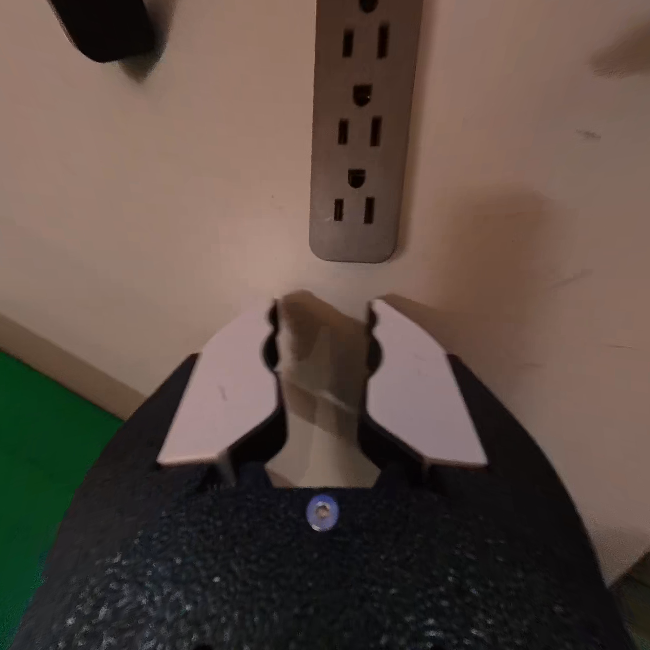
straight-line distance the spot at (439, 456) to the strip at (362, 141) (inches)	4.5
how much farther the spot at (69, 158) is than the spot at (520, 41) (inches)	1.5
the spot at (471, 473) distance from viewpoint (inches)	2.3
